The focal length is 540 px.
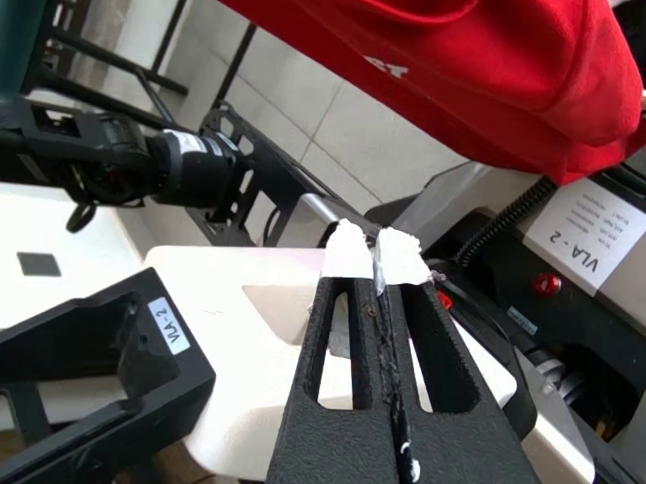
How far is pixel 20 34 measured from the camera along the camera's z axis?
0.958m

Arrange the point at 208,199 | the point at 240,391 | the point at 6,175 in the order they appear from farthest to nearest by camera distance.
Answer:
the point at 208,199 > the point at 6,175 > the point at 240,391

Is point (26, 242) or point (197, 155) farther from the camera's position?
point (26, 242)

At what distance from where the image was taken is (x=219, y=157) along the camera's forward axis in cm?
62.5

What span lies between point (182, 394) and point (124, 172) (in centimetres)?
34.4

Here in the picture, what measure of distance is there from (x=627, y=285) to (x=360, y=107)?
2.552 ft

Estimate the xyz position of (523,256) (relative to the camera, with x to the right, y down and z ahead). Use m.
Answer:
(0.232, 0.018, 0.627)

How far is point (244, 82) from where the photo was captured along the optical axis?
1533 mm

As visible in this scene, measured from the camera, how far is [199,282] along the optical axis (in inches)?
12.85

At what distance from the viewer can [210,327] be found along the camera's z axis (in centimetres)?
29.7

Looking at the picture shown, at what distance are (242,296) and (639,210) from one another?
1.401 ft

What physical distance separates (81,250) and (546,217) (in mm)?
1308

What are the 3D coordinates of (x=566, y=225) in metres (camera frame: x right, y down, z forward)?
(0.266, -0.018, 0.590)

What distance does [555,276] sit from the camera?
1.964 feet

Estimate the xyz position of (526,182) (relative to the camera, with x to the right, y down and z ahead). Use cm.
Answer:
(22.8, -6.7, 60.9)

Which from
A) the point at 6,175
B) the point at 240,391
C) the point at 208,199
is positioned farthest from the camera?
the point at 208,199

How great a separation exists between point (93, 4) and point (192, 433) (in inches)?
56.05

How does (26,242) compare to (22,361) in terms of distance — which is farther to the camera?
(26,242)

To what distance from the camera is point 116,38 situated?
1.460 metres

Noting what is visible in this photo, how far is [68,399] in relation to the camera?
134.7 centimetres

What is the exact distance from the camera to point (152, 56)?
5.021ft

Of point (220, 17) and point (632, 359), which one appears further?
point (220, 17)

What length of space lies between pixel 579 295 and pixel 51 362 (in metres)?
0.511
